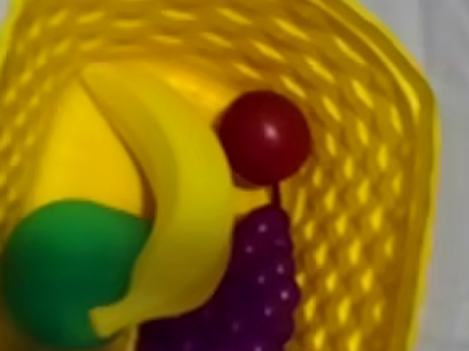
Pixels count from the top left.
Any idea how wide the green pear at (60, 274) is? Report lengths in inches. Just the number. 2.1
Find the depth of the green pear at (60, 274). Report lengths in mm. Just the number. 239
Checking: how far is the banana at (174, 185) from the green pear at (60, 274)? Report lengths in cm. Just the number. 5.9
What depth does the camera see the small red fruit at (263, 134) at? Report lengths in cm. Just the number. 28.3
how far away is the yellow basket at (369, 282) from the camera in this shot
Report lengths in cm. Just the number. 25.8
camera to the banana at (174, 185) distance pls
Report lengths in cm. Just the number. 25.5
